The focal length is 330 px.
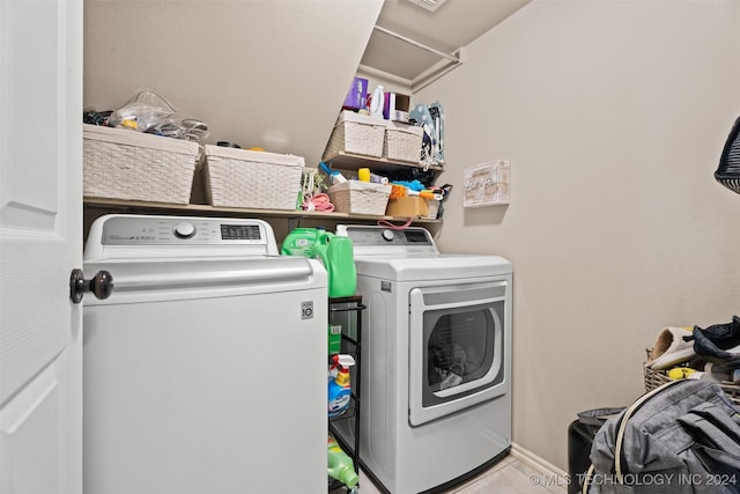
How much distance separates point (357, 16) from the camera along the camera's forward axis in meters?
1.62

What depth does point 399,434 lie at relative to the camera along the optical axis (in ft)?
4.65

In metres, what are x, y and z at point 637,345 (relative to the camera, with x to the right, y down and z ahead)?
(1.07, 0.39, 1.34)

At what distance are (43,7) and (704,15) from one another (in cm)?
185

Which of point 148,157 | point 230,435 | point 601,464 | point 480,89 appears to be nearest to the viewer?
point 601,464

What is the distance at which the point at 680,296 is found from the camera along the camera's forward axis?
1226 millimetres

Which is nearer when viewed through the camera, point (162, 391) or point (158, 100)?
point (162, 391)

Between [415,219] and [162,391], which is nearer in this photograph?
[162,391]

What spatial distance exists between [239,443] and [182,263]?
590 millimetres

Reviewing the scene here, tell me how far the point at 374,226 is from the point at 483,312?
0.82 metres

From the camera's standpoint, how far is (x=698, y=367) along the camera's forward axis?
993 mm

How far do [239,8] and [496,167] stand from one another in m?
1.45

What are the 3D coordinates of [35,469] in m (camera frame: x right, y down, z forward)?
(-0.47, 0.31, 0.46)

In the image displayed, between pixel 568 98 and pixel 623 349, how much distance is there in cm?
114

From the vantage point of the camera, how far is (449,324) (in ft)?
5.26

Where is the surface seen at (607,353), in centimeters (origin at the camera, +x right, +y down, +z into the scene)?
(102, 46, 143)

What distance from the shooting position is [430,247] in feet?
7.24

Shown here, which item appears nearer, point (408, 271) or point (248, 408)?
point (248, 408)

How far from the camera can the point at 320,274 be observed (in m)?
1.22

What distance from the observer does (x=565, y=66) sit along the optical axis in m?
1.57

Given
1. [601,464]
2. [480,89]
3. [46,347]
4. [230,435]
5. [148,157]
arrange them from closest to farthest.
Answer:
[46,347] < [601,464] < [230,435] < [148,157] < [480,89]

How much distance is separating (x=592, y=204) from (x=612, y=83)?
505mm

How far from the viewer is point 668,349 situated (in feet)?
3.43
